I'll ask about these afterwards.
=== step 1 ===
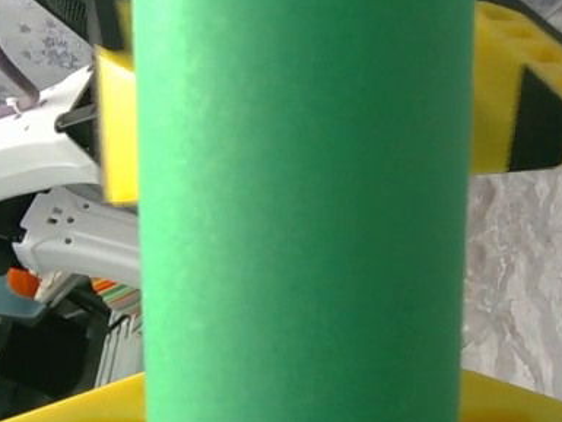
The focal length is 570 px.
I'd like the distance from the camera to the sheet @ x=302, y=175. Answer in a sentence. The sheet @ x=302, y=175 sits 4.4cm from the camera.
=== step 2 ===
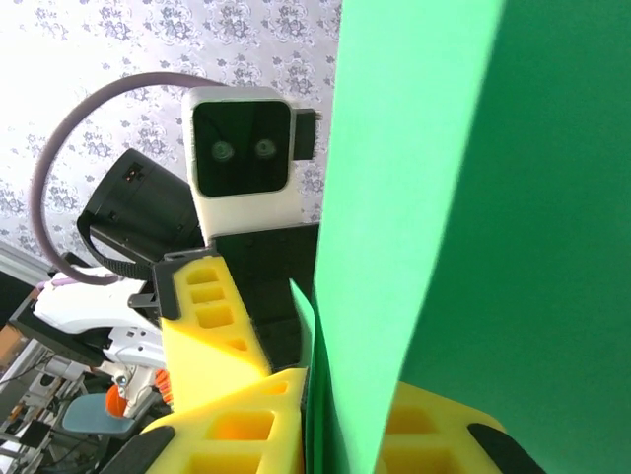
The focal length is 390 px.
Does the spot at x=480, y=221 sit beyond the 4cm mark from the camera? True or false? true
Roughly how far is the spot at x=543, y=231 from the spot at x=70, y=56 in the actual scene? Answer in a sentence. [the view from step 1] Measured point to point, the spot at x=543, y=231 and the spot at x=70, y=56 are 56.2cm apart.
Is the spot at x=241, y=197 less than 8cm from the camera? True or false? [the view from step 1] true
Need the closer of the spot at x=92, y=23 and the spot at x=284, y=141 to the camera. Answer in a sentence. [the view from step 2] When the spot at x=92, y=23 and the spot at x=284, y=141 are compared by distance to the camera, the closer is the spot at x=284, y=141.
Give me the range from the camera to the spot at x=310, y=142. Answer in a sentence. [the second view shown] The spot at x=310, y=142 sits 17.3cm from the camera.
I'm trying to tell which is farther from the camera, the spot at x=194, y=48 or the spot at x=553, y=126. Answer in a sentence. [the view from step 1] For the spot at x=194, y=48 versus the spot at x=553, y=126, the deeper object is the spot at x=553, y=126.
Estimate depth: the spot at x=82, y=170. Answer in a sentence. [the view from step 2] Judging by eye, the spot at x=82, y=170 is 63.5cm from the camera.
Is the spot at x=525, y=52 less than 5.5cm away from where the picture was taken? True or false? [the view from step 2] false
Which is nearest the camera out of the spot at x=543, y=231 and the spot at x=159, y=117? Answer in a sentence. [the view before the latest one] Of the spot at x=159, y=117 and the spot at x=543, y=231, the one nearer the lens is the spot at x=159, y=117.
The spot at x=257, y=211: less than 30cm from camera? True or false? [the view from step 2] true
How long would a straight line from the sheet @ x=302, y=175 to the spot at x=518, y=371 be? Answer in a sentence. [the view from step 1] The distance separating the sheet @ x=302, y=175 and the spot at x=518, y=371 is roughly 43.5cm.
